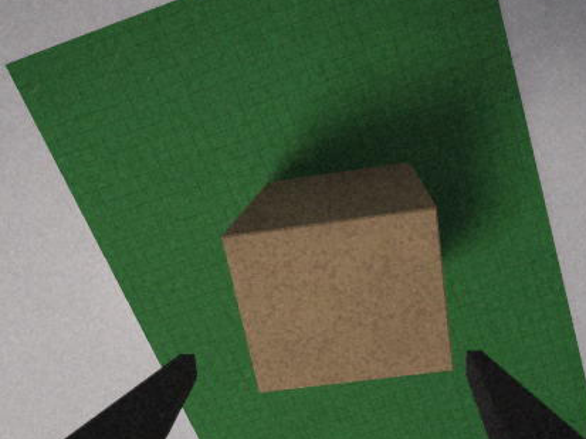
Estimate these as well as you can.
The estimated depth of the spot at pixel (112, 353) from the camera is 0.329 metres.
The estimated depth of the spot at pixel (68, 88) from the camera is 0.266 metres.
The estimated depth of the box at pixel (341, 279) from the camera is 0.179 metres.
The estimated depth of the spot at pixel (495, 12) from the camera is 0.212 metres.
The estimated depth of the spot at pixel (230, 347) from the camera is 0.312 metres.
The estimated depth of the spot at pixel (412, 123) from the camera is 0.240 metres.
